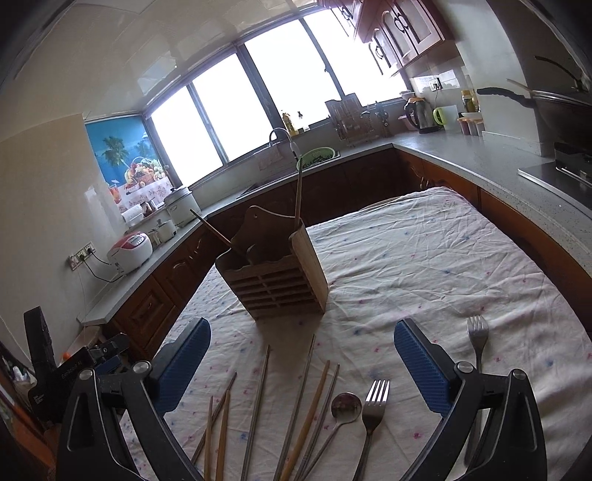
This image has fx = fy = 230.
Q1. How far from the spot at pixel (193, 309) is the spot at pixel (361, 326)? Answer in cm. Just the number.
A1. 44.9

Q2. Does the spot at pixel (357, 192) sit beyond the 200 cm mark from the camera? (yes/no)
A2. no

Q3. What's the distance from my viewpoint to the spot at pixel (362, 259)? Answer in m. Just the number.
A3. 0.443

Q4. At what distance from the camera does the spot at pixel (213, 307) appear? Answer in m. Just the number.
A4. 0.517

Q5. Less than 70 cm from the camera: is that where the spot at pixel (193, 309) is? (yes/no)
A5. yes

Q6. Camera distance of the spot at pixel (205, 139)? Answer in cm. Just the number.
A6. 206.1

